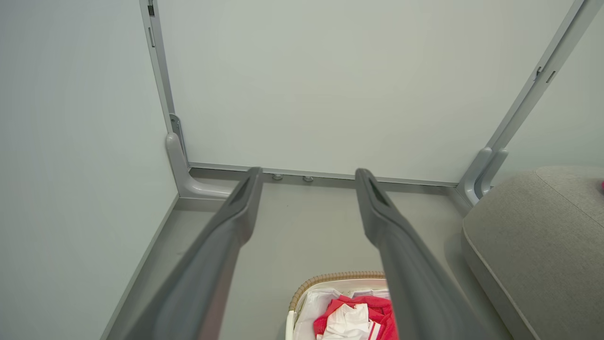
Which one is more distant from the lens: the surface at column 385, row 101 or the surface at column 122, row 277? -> surface at column 385, row 101
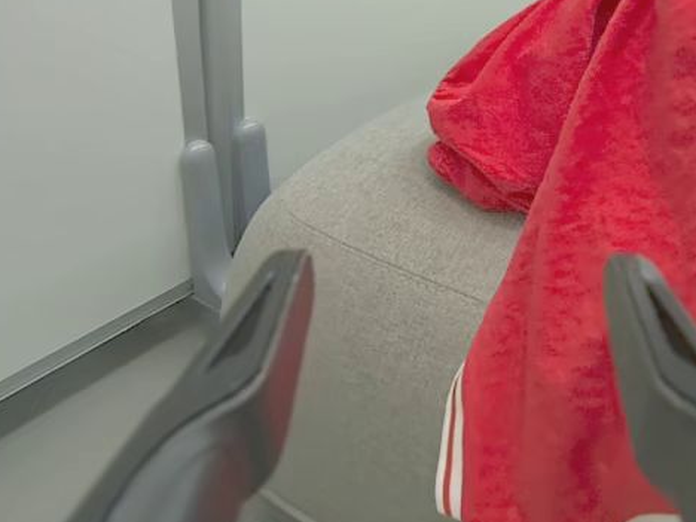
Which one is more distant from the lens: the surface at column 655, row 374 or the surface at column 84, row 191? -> surface at column 84, row 191
